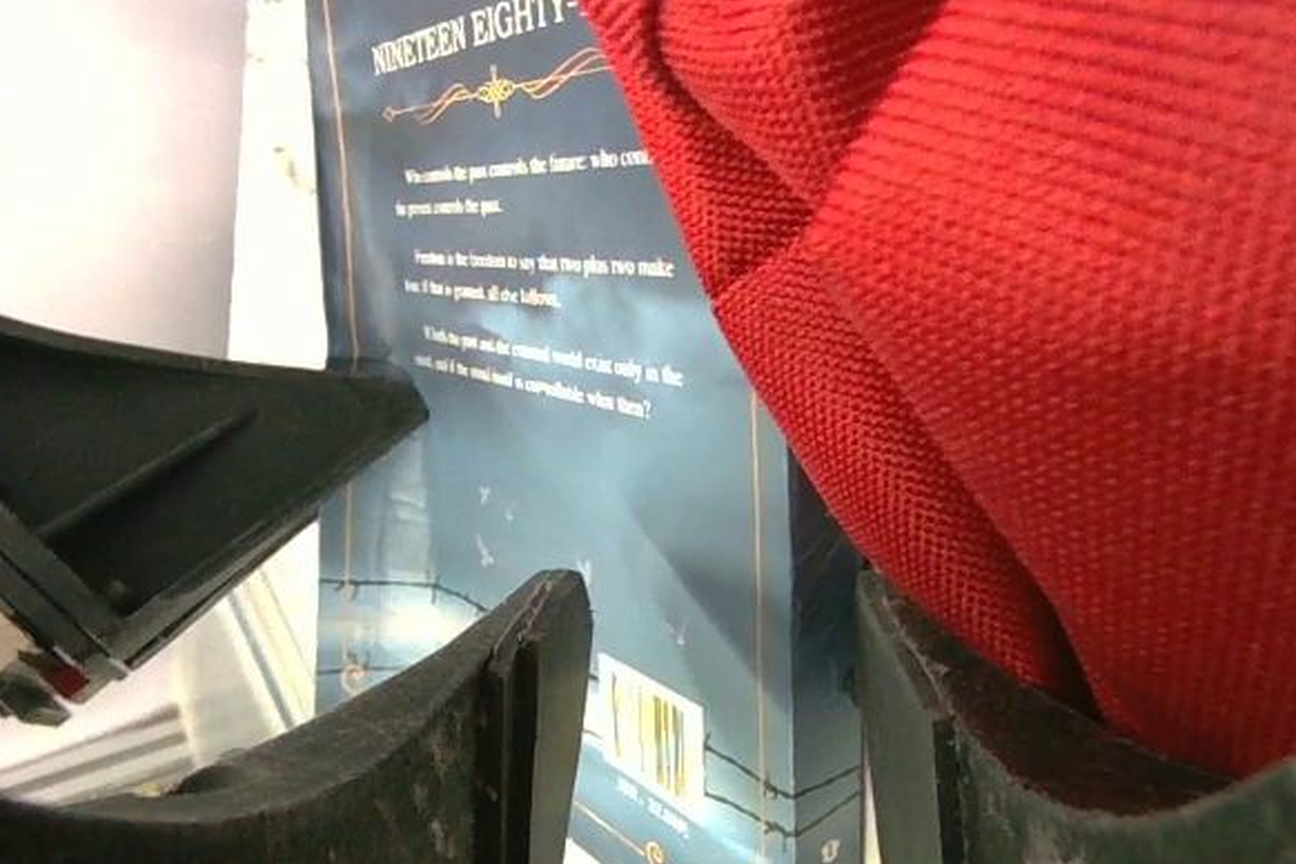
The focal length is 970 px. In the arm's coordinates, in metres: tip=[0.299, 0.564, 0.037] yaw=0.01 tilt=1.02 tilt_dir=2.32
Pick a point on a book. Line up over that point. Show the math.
Book: pixel (593, 462)
Spot straight below the gripper: (752, 583)
Offset right in the image ≈ -0.039 m
Offset up in the image ≈ 0.015 m
Image right, in the arm's axes = (cos(yaw), sin(yaw)) = (cos(0.01), sin(0.01)) = (1.000, 0.010)
Image up, in the arm's axes = (-sin(yaw), cos(yaw)) = (-0.010, 1.000)
Move = offset right × image right + offset up × image up = -0.039 × (1.000, 0.010) + 0.015 × (-0.010, 1.000) = (-0.039, 0.015) m
New position = tip + move = (0.299, 0.564) + (-0.039, 0.015) = (0.260, 0.579) m
Length of the move = √((-0.039)² + 0.015²) = 0.042 m
Lined up before moving (within 0.02 m)? 0.042 ≥ 0.02, so no
